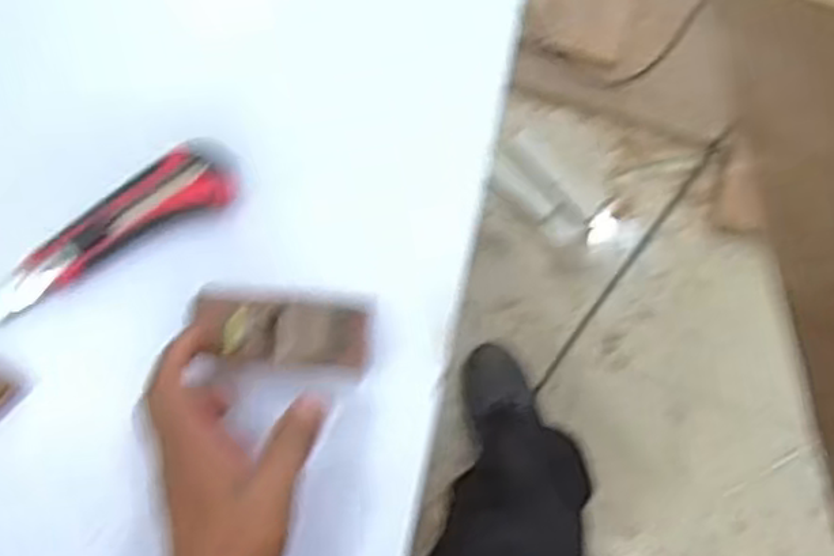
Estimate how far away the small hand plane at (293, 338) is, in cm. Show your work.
Edge pixels: (191, 326), (371, 331)
Physical size ≈ 11.1 cm
Size in pixels = √((371 - 191)² + (331 - 326)²) = 180 px
Focal length ≈ 920 px
Distance from the camera = focal length × physical size / size in pixels = 920 × 11.1 / 180 = 56.7 cm
